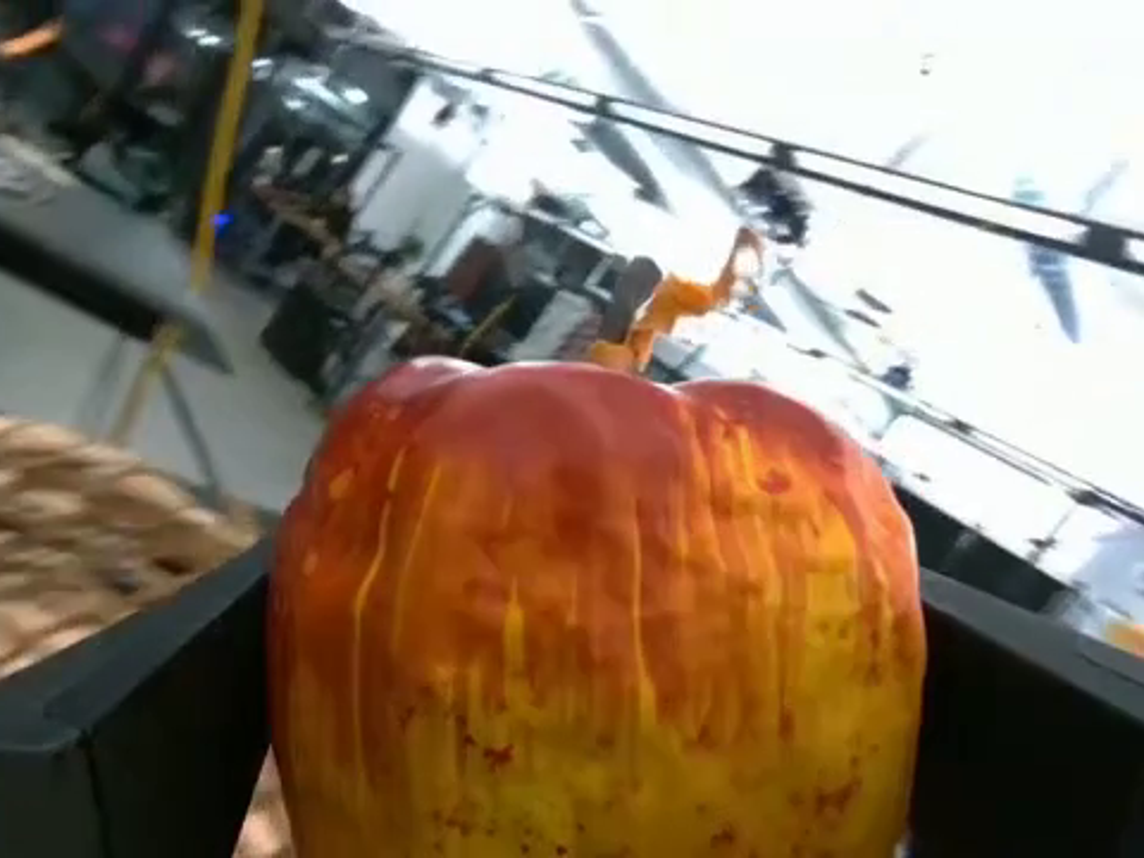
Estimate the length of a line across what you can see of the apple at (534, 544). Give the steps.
Physical size ~ 6.6 cm
Edge pixels: (277, 544), (914, 544)
Size in pixels = 914 - 277 = 637 px
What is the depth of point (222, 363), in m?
4.118
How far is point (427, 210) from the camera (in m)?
4.824
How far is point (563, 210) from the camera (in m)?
4.706
